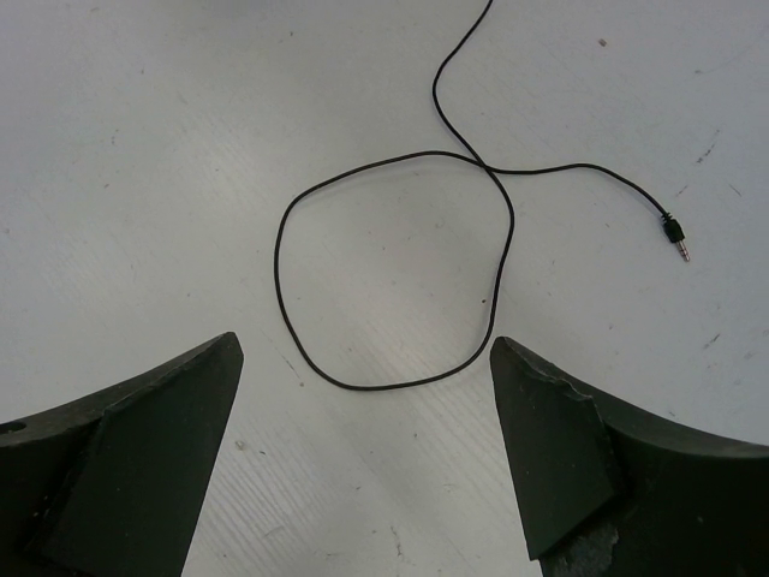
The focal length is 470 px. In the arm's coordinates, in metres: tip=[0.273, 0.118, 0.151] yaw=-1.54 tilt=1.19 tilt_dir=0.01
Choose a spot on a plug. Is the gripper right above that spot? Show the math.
Plug: pixel (675, 235)
Going straight down, the gripper lands at: (362, 391)
Error right in the image ≈ 0.202 m
Error up in the image ≈ 0.101 m
Image right, in the arm's axes = (cos(yaw), sin(yaw)) = (cos(-1.54), sin(-1.54)) = (0.031, -1.000)
Image up, in the arm's axes = (-sin(yaw), cos(yaw)) = (1.000, 0.031)
Move = error right · image right + error up · image up = 0.202 · (0.031, -1.000) + 0.101 · (1.000, 0.031) = (0.107, -0.199) m
New position = tip + move = (0.273, 0.118) + (0.107, -0.199) = (0.380, -0.081) m
Length of the move = √(0.107² + (-0.199)²) = 0.226 m
Lined up (within 0.02 m)? 0.226 ≥ 0.02, so no
